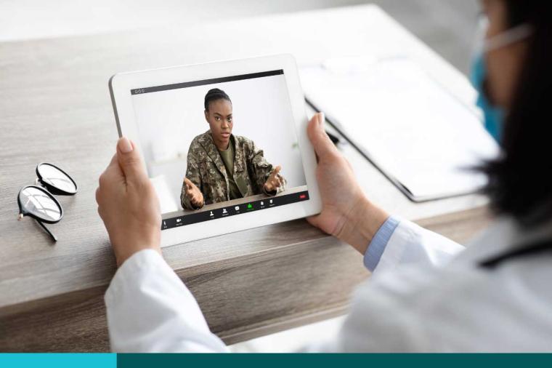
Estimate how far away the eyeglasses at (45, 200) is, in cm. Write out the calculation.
Opposite edges: (56, 166), (20, 219)
Physical size ≈ 10.6 cm
Size in the image = √((56 - 20)² + (219 - 166)²) = 64 px
Focal length ≈ 560 px
Depth = focal length × physical size / size in the image = 560 × 10.6 / 64 = 92.8 cm
